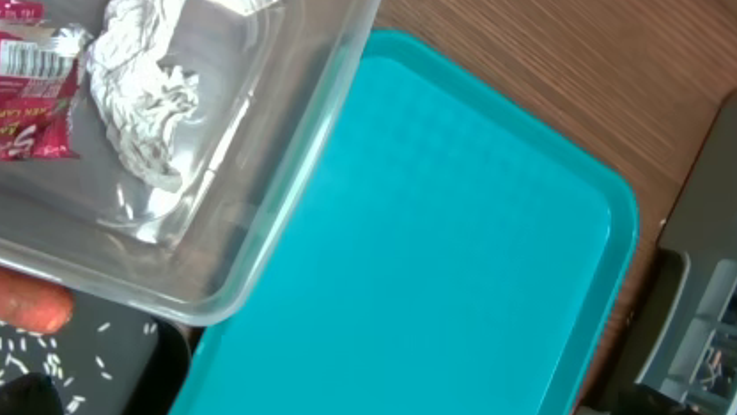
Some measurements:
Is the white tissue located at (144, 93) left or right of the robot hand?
For the white tissue located at (144, 93), it's left.
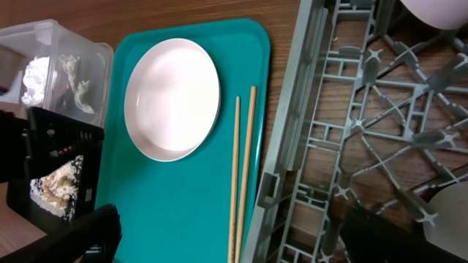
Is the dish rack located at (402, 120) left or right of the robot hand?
For the dish rack located at (402, 120), it's right.
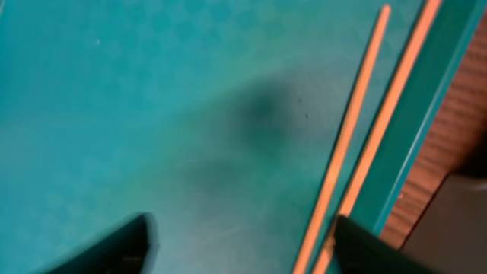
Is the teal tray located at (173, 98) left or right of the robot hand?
For the teal tray located at (173, 98), it's left.
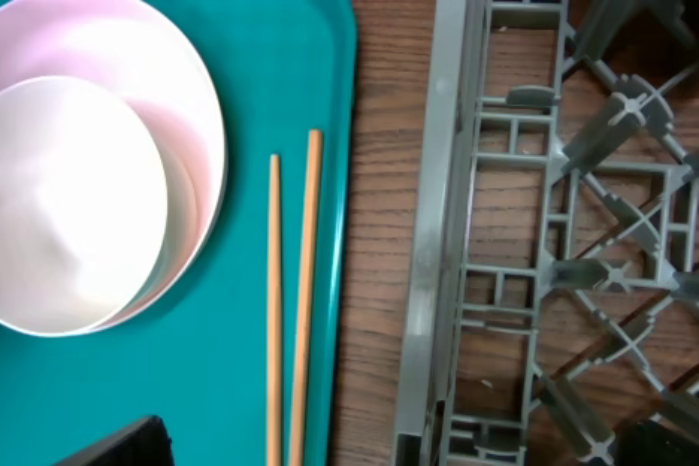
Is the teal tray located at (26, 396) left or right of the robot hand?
For the teal tray located at (26, 396), it's left.
